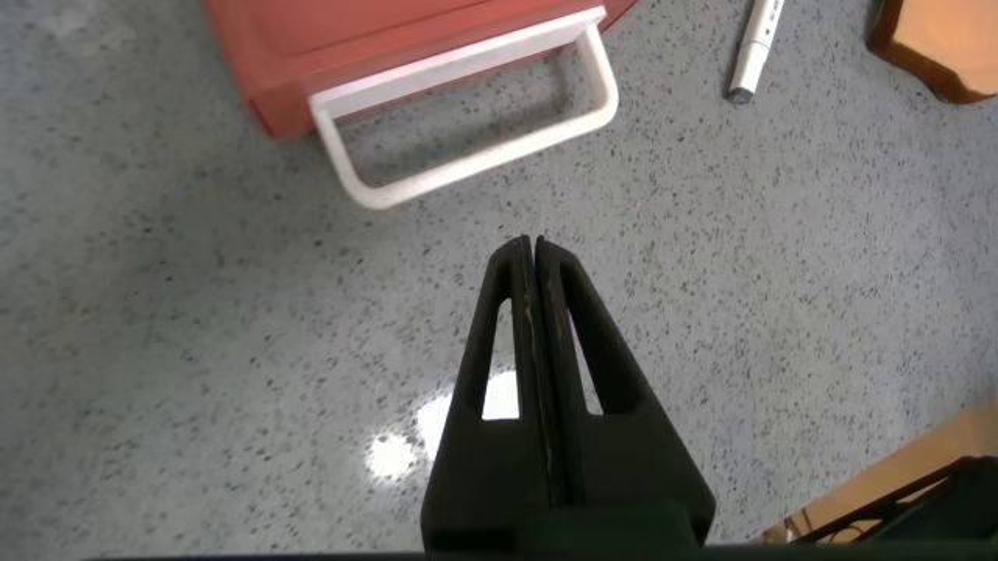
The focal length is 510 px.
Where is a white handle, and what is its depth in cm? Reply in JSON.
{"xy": [403, 80], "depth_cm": 22.1}
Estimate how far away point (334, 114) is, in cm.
22.9
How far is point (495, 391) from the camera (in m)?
0.29
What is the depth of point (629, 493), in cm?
6.7
